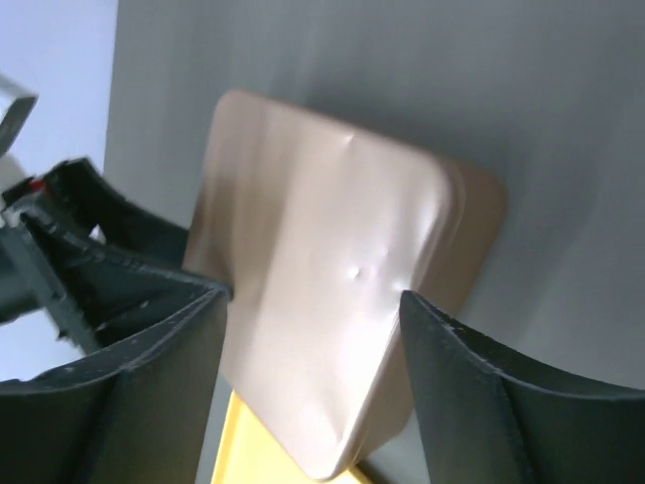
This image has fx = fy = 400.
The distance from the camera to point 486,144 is 203 mm.
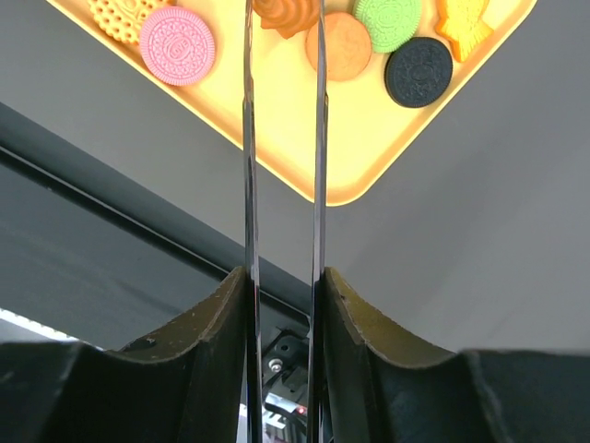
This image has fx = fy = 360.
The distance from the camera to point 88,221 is 277 mm.
